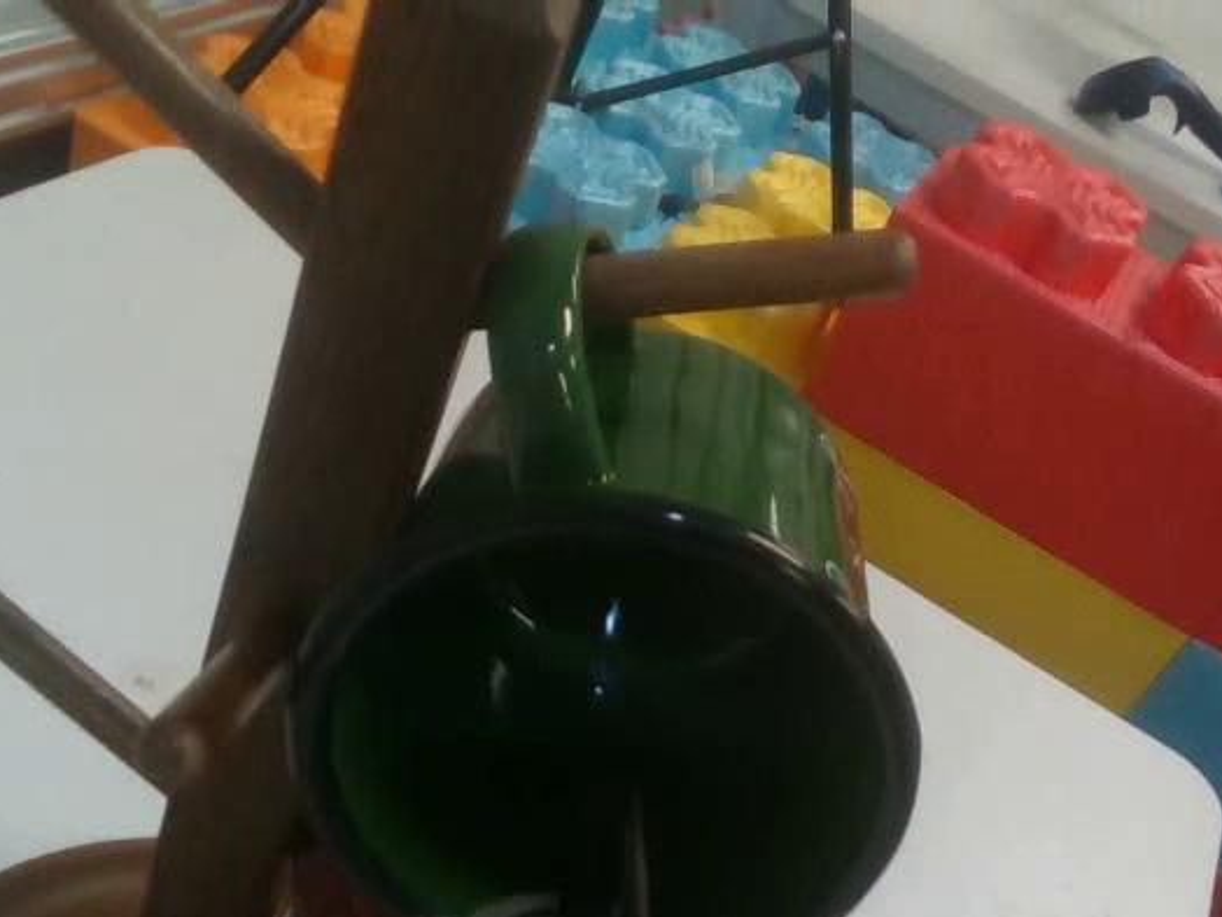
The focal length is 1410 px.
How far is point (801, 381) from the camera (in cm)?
94.5
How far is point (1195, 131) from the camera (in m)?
1.305
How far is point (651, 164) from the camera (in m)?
1.009
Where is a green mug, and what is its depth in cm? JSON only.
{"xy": [614, 600], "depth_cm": 24.9}
